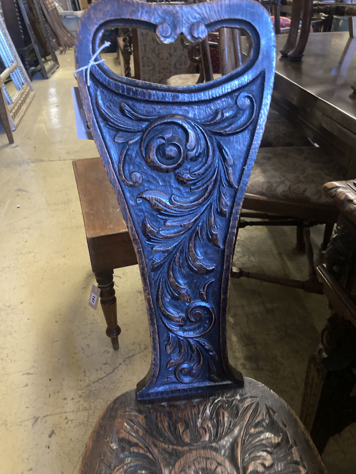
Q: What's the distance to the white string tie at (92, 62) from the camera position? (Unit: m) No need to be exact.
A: 0.69
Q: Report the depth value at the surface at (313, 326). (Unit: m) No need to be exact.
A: 1.47
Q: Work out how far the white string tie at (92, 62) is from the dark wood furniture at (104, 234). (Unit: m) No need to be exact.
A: 0.50
